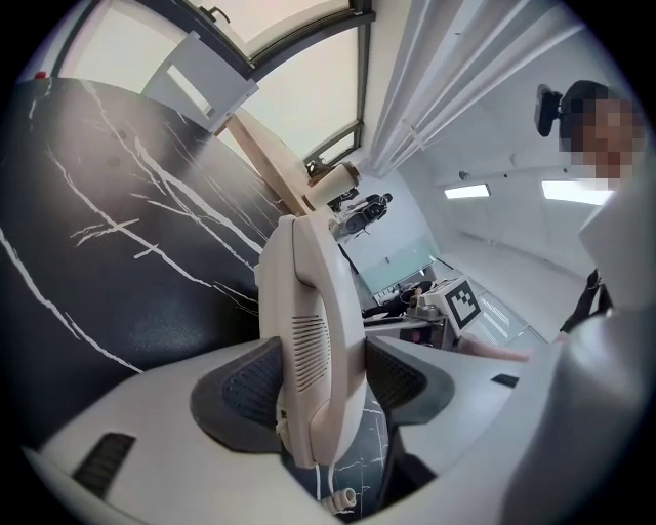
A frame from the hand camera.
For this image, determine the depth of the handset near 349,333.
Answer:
approx. 9.1 centimetres
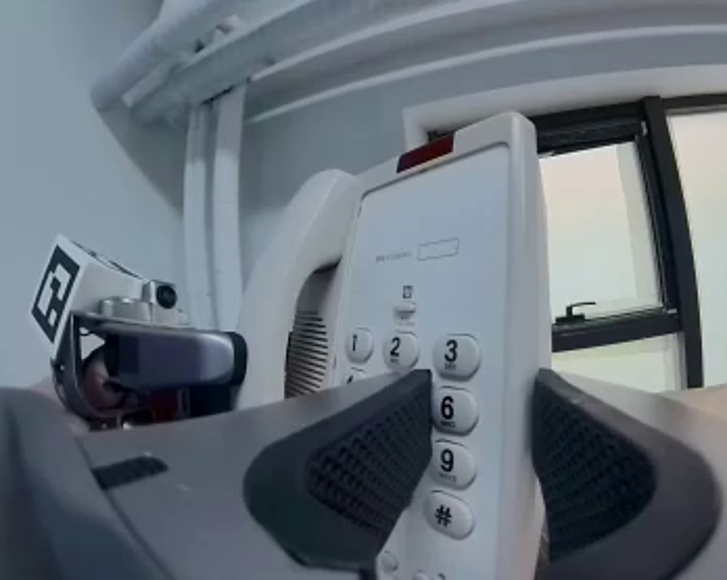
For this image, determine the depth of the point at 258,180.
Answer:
approx. 131.8 centimetres
